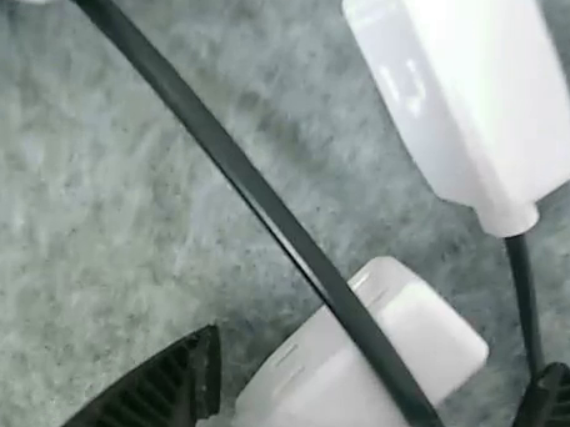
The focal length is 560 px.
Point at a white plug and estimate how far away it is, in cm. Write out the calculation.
Pixel: (453, 39)
Edge pixels: (396, 123), (556, 50)
Apparent span = √((556 − 396)² + (123 − 50)²) = 176 px
Actual span ≈ 3.1 cm
Depth = focal length × actual span / apparent span = 560 × 3.1 / 176 = 9.9 cm
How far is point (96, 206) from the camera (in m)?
0.117
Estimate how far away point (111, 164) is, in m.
0.116
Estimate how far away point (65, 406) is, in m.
0.124
